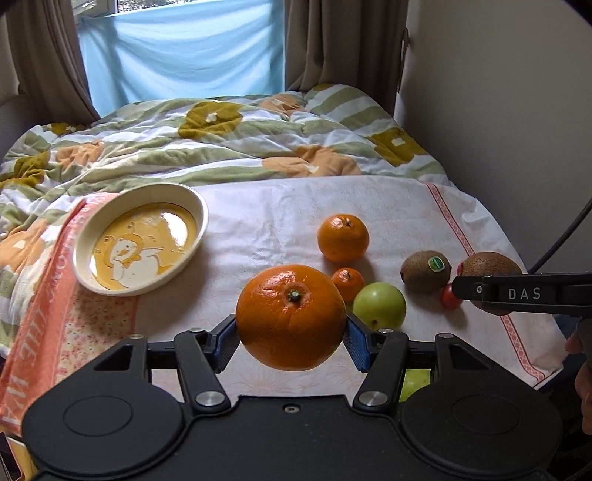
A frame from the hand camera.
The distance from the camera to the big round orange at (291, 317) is 116 millimetres.
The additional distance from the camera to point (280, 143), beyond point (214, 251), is 494 millimetres.
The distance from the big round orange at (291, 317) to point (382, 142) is 974 millimetres.
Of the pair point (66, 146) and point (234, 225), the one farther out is point (66, 146).
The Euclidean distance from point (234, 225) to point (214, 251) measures 50 millimetres.
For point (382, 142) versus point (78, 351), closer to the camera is point (78, 351).
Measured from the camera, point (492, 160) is 742 millimetres away.
